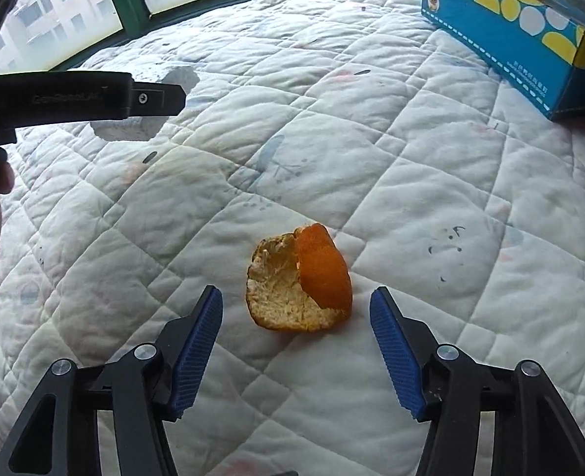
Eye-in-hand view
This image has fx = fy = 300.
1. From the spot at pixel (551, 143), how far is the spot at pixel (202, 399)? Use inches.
Approx. 10.7 inches.
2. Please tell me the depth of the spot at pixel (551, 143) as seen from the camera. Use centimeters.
Approx. 15.4 centimeters.
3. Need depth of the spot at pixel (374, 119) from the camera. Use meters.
Approx. 0.187 meters.
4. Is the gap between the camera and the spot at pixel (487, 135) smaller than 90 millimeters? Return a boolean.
False
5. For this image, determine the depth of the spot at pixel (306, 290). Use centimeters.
Approx. 11.6 centimeters.
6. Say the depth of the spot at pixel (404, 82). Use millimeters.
Approx. 205 millimeters.
